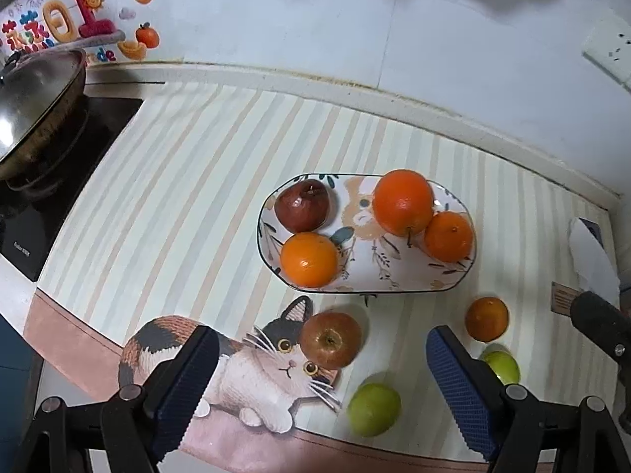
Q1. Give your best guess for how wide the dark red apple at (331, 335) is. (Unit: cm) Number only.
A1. 6.0

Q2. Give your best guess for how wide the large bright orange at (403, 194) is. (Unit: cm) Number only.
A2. 7.0

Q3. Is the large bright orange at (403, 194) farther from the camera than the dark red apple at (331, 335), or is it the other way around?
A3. large bright orange

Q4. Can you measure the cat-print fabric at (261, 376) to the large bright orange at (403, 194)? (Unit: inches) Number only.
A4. 10.1

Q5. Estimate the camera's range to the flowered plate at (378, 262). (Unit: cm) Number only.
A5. 36.9

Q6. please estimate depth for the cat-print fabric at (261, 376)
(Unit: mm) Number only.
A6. 318

